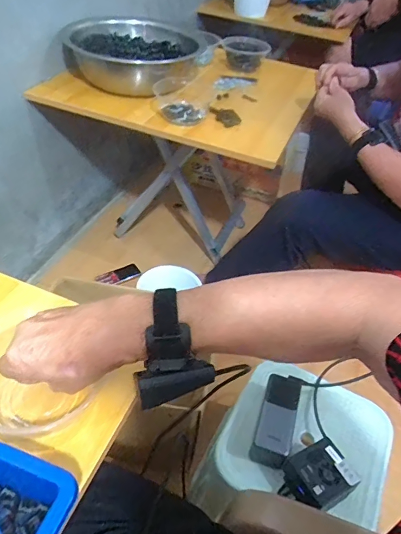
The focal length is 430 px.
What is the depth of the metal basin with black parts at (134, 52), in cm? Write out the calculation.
Endpoints: (61, 37), (206, 46)
True span ≈ 35.7 cm
Span in pixels = √((206 − 61)² + (46 − 37)²) = 145 px
Depth = focal length × true span / span in pixels = 430 × 35.7 / 145 = 105.9 cm
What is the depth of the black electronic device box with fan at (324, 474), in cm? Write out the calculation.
Endpoints: (278, 493), (338, 449)
True span ≈ 10.5 cm
Span in pixels = √((338 − 278)² + (493 − 449)²) = 74 px
Depth = focal length × true span / span in pixels = 430 × 10.5 / 74 = 61.0 cm
